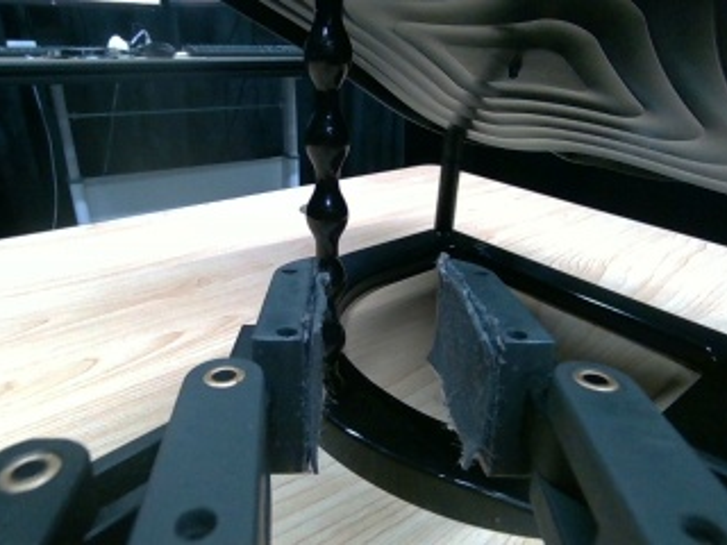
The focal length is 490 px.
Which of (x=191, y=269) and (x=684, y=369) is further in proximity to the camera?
(x=191, y=269)

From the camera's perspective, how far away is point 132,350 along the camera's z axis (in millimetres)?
284

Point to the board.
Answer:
[646,91]

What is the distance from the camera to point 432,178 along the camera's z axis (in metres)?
0.657

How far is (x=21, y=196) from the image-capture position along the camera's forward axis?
1.639 meters

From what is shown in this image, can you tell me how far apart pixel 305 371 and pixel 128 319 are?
0.916 feet

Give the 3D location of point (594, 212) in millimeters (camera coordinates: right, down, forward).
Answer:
(249, -65, 549)

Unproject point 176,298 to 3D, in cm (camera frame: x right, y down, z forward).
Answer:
(-13.3, 1.9, 34.1)

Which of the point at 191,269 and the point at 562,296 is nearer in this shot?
the point at 562,296

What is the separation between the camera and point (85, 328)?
303mm

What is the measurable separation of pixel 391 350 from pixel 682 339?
0.512 feet

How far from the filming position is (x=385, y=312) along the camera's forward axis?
335 millimetres

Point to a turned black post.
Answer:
(326,114)

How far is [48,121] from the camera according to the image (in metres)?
1.474

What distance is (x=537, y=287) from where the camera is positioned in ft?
1.104

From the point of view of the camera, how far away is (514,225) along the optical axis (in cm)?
49.9

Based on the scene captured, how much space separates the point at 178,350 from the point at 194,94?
1.615 metres

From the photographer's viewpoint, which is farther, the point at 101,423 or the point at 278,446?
the point at 101,423

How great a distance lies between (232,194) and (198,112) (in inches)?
12.08
